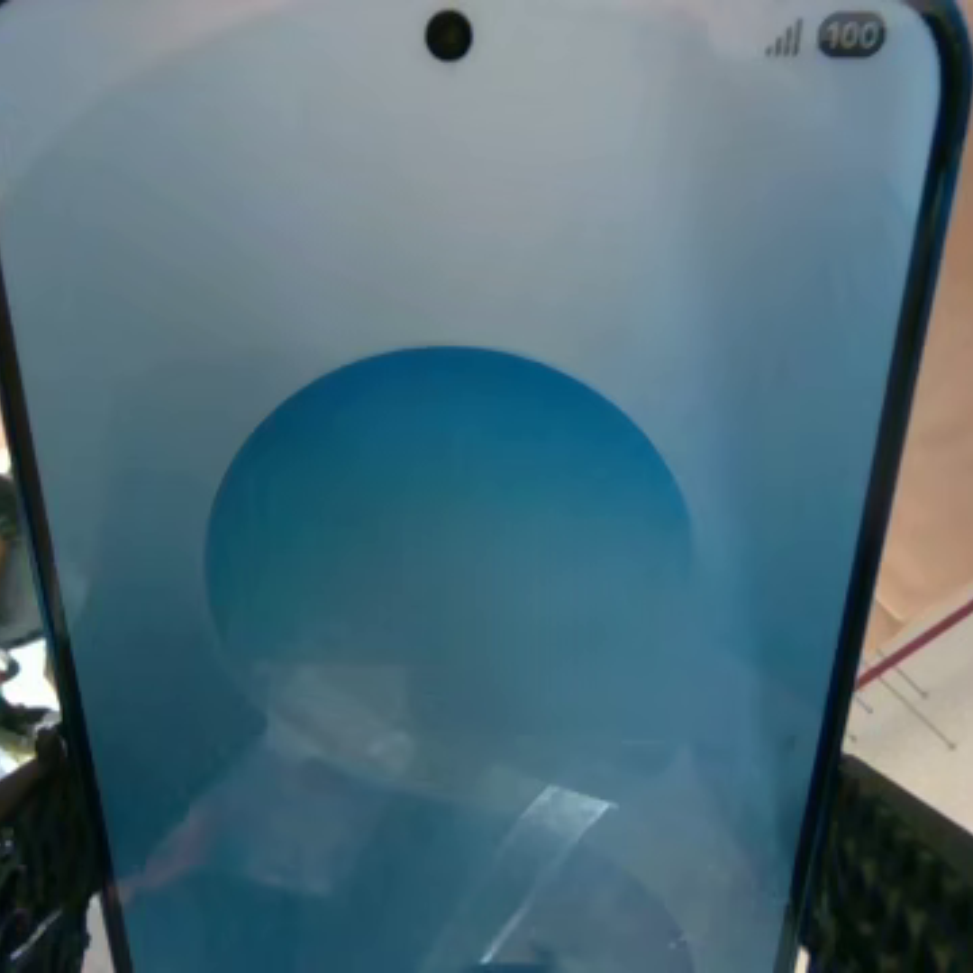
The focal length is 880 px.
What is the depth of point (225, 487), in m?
0.076
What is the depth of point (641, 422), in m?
0.073
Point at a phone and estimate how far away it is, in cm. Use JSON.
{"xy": [458, 271], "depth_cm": 6.9}
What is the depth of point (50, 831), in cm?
8.2
